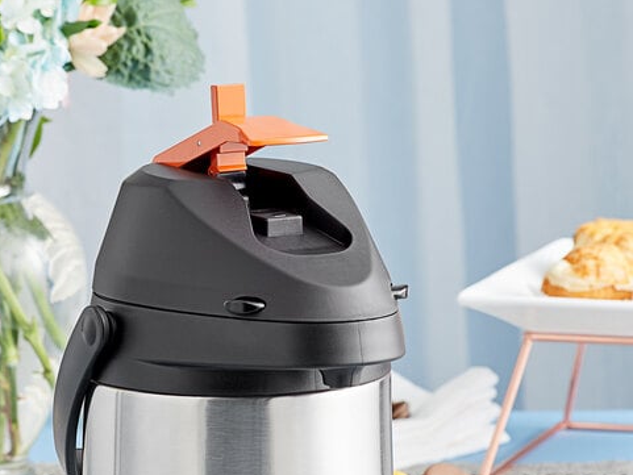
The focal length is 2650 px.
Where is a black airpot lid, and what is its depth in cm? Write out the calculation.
Position in the image: (244, 246)
Edges: (107, 233), (380, 259)
Apparent size = sqrt((380 - 107)^2 + (259 - 233)^2) = 274 px
True size: about 13.8 cm
Distance from the camera = focal length * true size / apparent size = 2650 * 13.8 / 274 = 133.5 cm
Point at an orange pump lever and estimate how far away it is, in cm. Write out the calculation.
Position in the image: (233, 134)
Edges: (154, 157), (321, 132)
Apparent size = sqrt((321 - 154)^2 + (157 - 132)^2) = 169 px
True size: about 8.6 cm
Distance from the camera = focal length * true size / apparent size = 2650 * 8.6 / 169 = 134.9 cm
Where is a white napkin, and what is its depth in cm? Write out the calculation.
Position in the image: (445, 417)
Edges: (392, 444), (495, 391)
Apparent size = sqrt((495 - 392)^2 + (444 - 391)^2) = 116 px
True size: about 8.6 cm
Distance from the camera = focal length * true size / apparent size = 2650 * 8.6 / 116 = 196.5 cm
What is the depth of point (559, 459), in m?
1.920
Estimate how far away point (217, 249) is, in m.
1.306
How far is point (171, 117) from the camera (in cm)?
258.6
